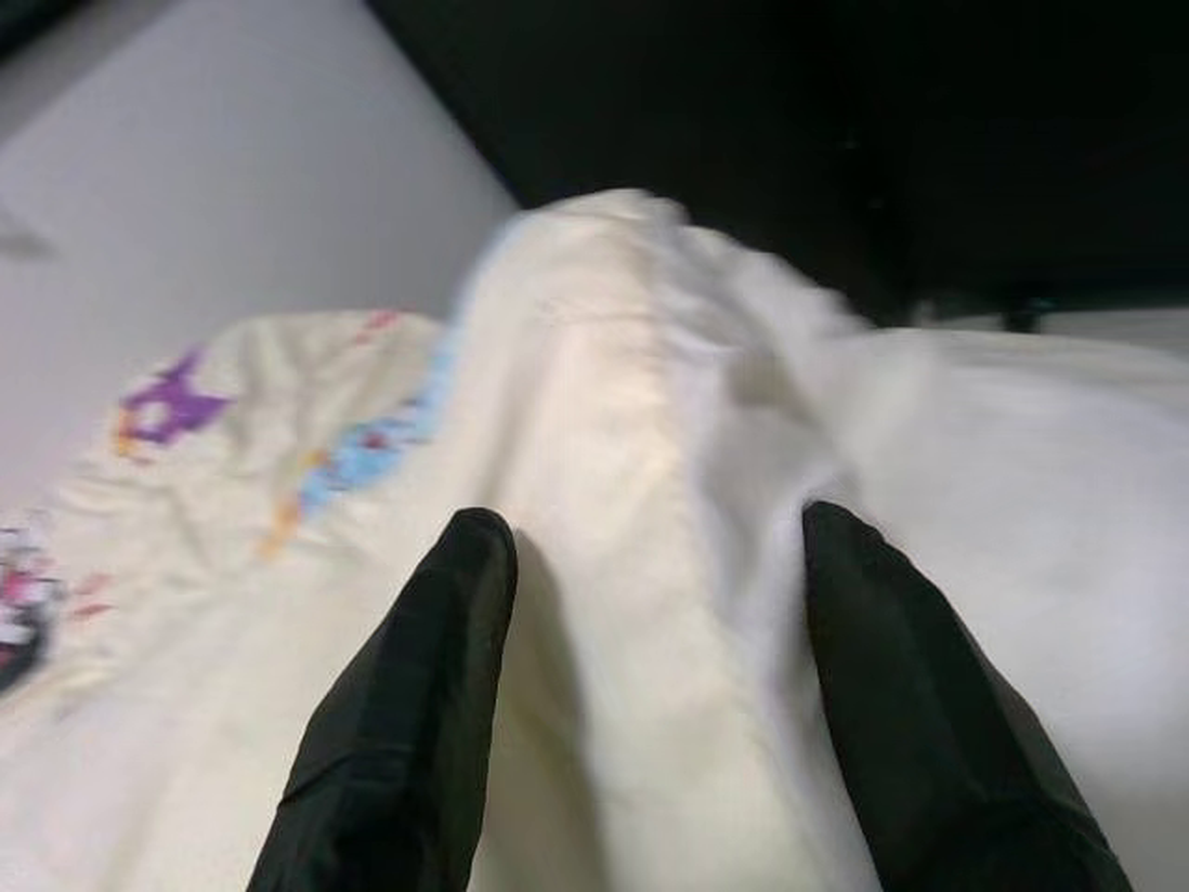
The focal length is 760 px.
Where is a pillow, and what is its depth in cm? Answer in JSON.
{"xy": [968, 800], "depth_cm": 6.3}
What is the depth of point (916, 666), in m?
0.07
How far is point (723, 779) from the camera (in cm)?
7.9
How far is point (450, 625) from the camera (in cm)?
7.7
